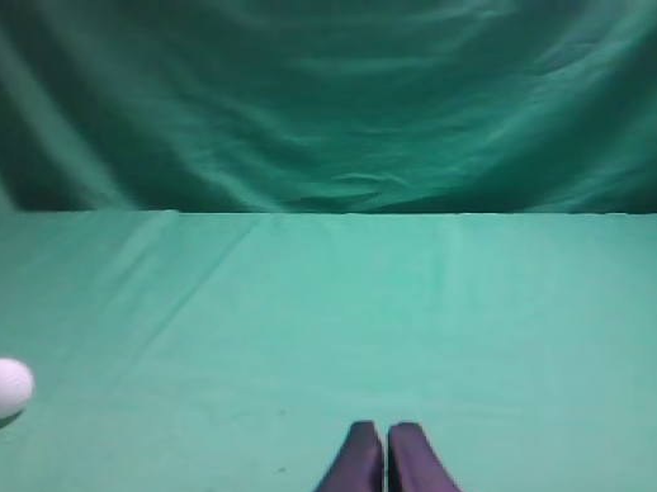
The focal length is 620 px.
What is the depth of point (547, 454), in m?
0.374
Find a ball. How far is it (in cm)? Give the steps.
Pixel: (5, 381)
Edge pixels: (5, 358), (5, 417)
Span in the image = 417 − 358 = 59 px
Actual span ≈ 4.1 cm
Depth = focal length × actual span / span in the image = 620 × 4.1 / 59 = 43.1 cm
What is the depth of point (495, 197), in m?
0.724
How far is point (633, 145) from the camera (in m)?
0.670
